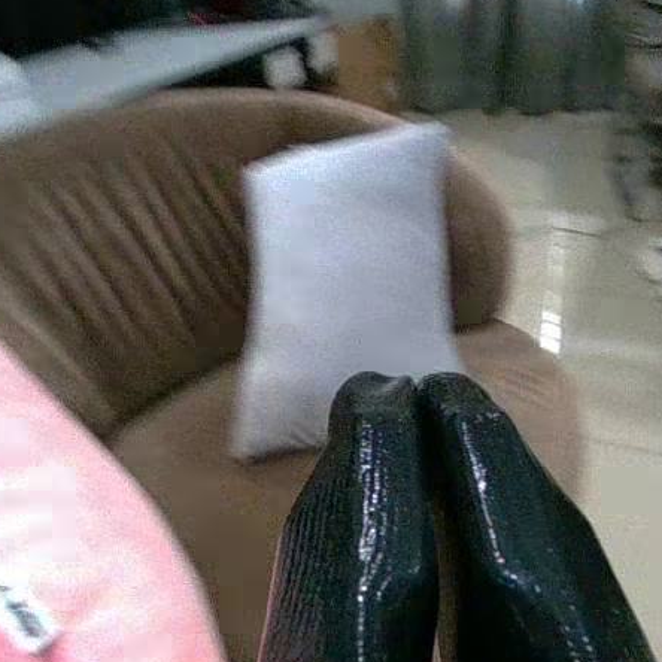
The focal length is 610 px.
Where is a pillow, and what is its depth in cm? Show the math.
Position in the image: (348, 213)
Edges: (254, 295), (448, 284)
Apparent size = √((448 - 254)² + (295 - 284)²) = 194 px
Physical size ≈ 23.1 cm
Depth = focal length · physical size / apparent size = 610 · 23.1 / 194 = 72.6 cm
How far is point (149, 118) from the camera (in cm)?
84.3
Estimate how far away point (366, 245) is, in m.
0.700
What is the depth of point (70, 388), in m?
0.737
